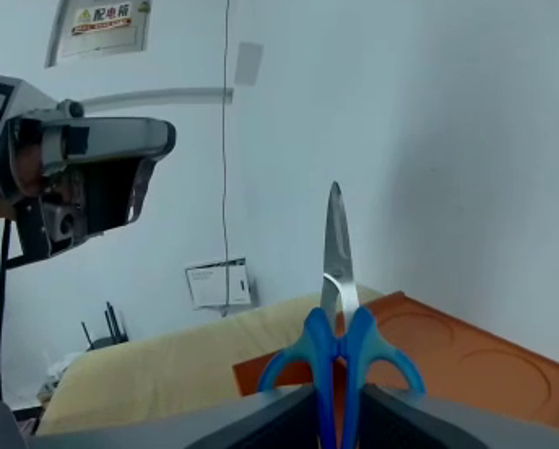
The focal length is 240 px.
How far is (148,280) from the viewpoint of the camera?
3.790 feet

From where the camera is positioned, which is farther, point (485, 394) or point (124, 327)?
point (124, 327)

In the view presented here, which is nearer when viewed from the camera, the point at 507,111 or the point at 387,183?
the point at 507,111

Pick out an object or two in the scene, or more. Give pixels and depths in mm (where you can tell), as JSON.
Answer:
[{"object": "orange container", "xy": [498, 368], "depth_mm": 126}, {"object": "scissors", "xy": [338, 358]}]

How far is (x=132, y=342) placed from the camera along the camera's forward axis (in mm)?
397

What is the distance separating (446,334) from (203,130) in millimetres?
1250

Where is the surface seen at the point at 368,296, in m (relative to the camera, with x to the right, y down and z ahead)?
(0.178, 0.147, 0.461)

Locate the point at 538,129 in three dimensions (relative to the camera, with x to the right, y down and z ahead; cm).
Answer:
(27.8, -12.5, 17.7)

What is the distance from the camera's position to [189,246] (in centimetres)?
120.7

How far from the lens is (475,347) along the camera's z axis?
159 mm

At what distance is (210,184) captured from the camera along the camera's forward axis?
3.979 feet

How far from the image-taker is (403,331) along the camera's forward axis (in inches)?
8.52

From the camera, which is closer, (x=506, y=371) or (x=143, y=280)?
(x=506, y=371)

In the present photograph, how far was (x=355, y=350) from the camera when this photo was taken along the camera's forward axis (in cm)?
9.2

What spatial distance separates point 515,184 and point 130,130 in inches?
15.24

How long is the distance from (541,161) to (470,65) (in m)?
0.168

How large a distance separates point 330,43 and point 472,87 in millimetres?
427

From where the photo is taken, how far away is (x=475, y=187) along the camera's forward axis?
0.264 m
